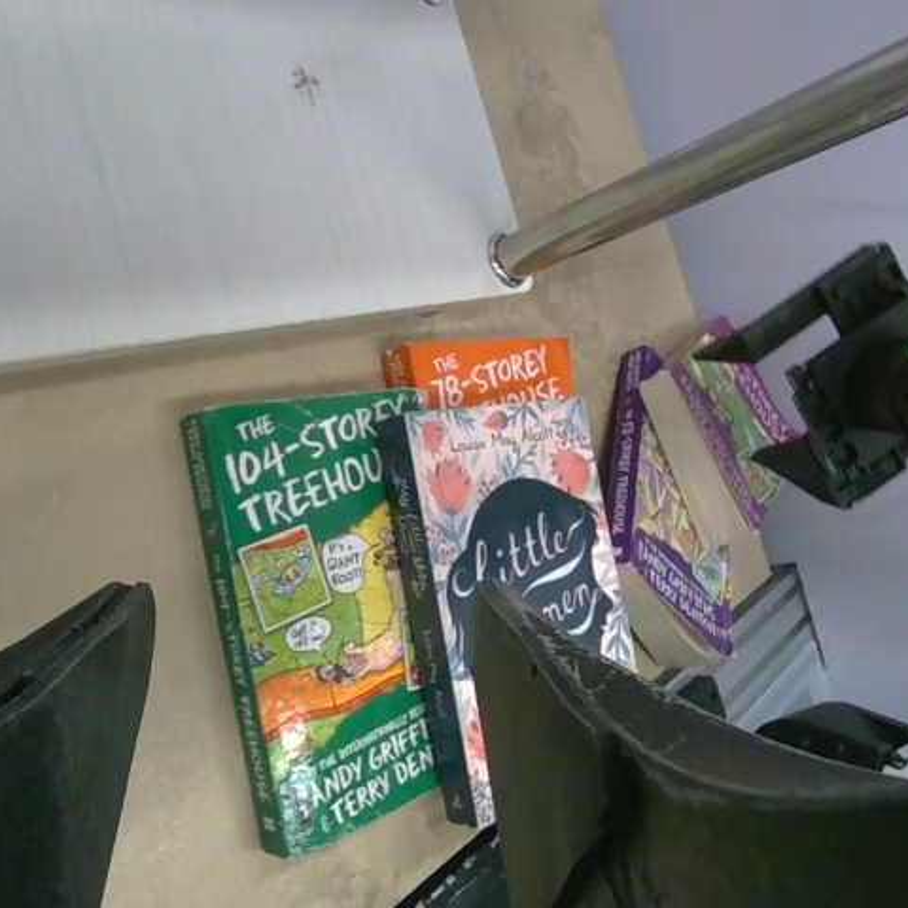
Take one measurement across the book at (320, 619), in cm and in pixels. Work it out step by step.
True size ~ 19.6 cm
Endpoints: (300, 400), (341, 835)
Size in pixels = sqrt((341 - 300)**2 + (835 - 400)**2) = 437 px
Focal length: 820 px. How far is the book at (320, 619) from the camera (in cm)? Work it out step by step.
Distance = focal length * true size / size in pixels = 820 * 19.6 / 437 = 36.8 cm
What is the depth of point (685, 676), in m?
0.562
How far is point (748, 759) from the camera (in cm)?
7.0
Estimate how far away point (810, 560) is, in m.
0.715
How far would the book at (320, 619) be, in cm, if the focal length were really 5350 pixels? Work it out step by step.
Distance = focal length * true size / size in pixels = 5350 * 19.6 / 437 = 240.0 cm
